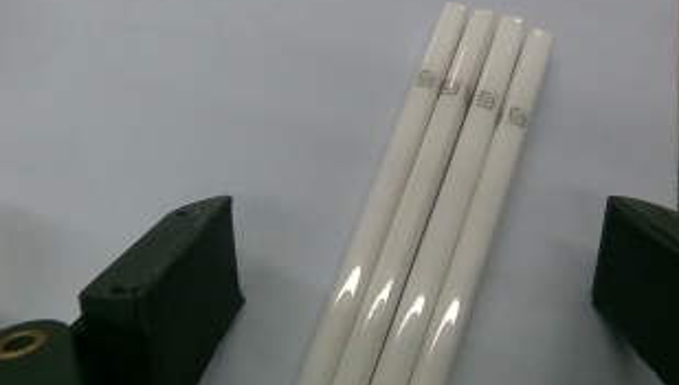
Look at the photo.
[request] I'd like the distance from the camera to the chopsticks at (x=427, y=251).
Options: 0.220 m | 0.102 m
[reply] 0.102 m
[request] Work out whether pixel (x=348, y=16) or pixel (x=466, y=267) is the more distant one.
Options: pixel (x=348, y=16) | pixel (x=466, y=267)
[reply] pixel (x=348, y=16)
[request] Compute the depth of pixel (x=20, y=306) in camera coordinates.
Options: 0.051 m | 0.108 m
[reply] 0.108 m
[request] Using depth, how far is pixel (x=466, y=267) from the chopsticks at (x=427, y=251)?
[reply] 0.009 m.
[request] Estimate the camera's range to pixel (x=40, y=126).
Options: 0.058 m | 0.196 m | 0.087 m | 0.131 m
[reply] 0.131 m
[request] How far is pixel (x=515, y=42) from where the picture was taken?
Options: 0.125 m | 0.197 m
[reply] 0.125 m
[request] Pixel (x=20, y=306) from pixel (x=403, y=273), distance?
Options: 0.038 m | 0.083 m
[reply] 0.083 m
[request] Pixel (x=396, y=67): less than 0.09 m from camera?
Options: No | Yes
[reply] No
